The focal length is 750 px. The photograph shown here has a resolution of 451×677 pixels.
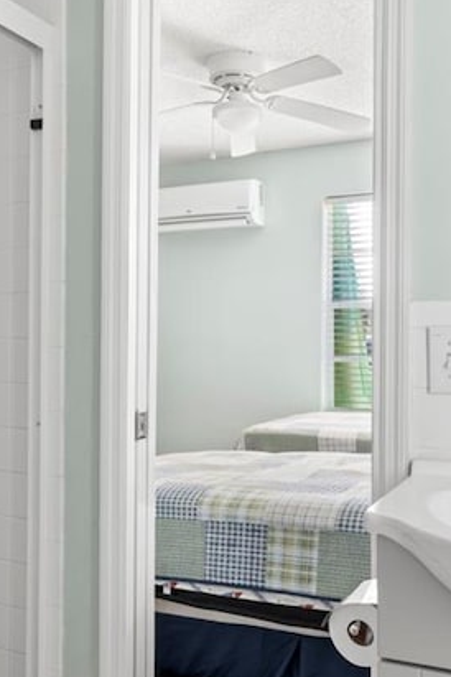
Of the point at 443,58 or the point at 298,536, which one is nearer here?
the point at 443,58

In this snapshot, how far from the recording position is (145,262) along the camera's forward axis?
1827mm

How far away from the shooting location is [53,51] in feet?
6.15

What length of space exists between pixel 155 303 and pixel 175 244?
11.8 feet

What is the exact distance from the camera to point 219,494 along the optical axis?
8.00 ft

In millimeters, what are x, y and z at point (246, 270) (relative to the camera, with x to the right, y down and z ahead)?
(151, -458, 5098)

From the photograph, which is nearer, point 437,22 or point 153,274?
point 437,22

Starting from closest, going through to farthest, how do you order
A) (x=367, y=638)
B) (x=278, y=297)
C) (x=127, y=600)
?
(x=367, y=638) < (x=127, y=600) < (x=278, y=297)

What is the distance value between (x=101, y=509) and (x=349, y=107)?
9.66 feet

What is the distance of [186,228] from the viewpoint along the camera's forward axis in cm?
496

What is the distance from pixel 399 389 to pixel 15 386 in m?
0.97

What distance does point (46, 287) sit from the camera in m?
1.88

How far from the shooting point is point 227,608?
7.41 ft

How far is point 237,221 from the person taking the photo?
15.8 ft

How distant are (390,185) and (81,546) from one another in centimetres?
111

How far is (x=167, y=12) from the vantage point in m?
2.96

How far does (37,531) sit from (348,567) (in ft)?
2.84

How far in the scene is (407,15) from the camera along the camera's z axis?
55.8 inches

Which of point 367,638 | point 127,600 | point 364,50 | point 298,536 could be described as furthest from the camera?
point 364,50

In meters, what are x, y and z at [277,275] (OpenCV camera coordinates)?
(0.35, -0.42, 4.98)

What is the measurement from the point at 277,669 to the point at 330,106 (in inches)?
111

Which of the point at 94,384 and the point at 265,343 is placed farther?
the point at 265,343

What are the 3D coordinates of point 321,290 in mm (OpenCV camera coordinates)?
(632, -309, 4835)
